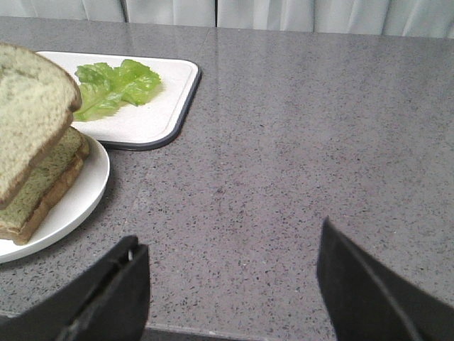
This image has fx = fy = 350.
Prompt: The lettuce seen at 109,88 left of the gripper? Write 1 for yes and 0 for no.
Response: 1

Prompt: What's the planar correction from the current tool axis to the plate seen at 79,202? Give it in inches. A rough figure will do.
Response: left: 6 in, then down: 3 in

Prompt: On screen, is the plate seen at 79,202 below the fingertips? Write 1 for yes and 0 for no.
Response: 0

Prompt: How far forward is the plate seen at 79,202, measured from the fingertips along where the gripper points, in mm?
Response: around 209 mm

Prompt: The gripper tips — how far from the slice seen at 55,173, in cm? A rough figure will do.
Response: around 28 cm

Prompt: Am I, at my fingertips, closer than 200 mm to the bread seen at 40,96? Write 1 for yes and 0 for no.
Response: 0

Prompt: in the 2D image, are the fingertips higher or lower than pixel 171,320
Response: higher

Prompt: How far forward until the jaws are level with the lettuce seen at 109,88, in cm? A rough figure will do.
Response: around 40 cm

